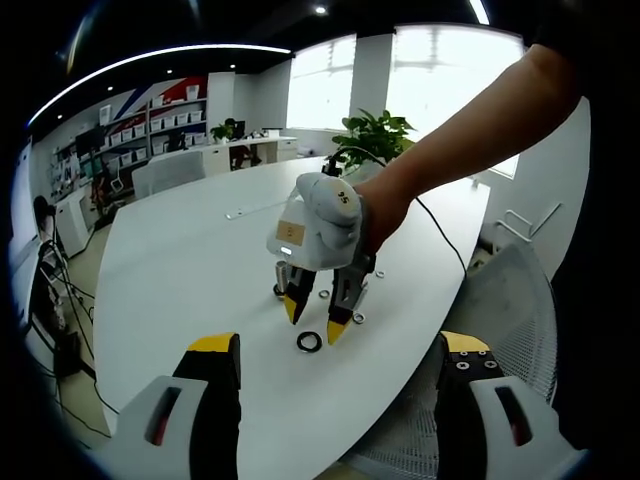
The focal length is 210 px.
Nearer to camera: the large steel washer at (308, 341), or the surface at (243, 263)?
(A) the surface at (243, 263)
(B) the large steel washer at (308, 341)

(B) the large steel washer at (308, 341)

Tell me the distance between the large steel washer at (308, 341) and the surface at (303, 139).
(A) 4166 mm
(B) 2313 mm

(A) 4166 mm

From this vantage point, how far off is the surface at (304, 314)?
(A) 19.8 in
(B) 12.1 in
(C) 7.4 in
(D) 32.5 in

(B) 12.1 in

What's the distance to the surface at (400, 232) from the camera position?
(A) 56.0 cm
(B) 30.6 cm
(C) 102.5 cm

(A) 56.0 cm

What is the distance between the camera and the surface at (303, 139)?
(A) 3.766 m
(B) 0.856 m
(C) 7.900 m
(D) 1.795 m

(A) 3.766 m

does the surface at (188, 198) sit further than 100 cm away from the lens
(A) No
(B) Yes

(A) No

